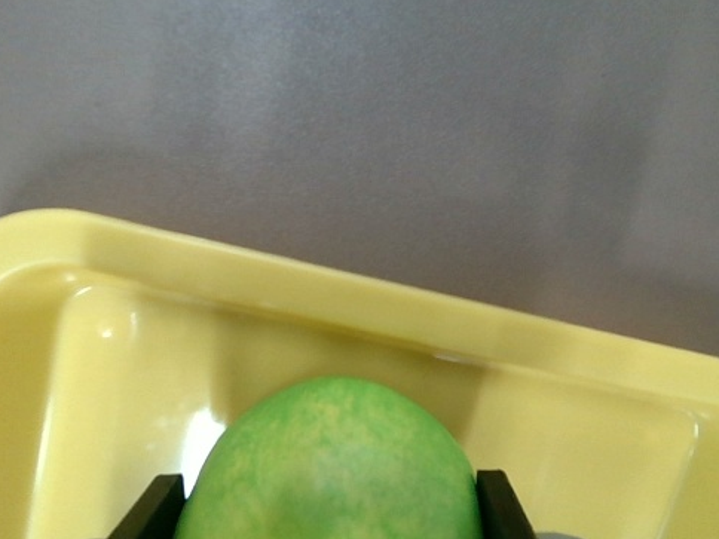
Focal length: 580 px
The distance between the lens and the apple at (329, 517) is 11.8 cm.
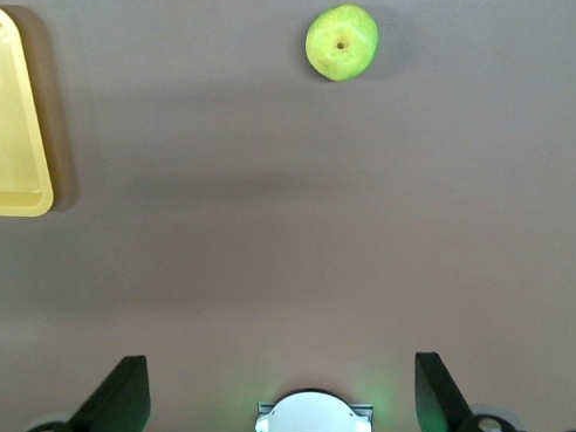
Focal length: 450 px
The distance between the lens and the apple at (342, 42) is 45.9 cm.
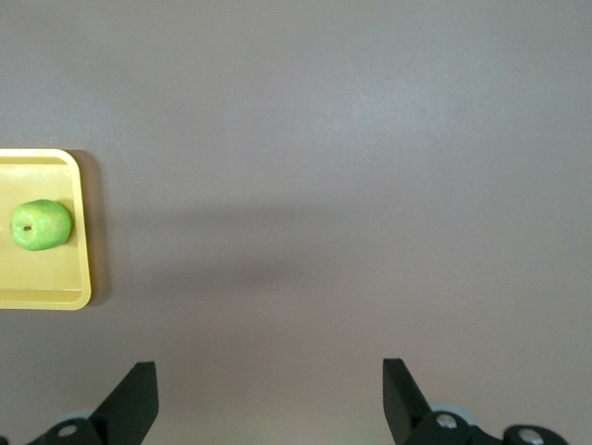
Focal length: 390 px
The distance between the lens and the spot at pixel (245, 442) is 68.8 cm.
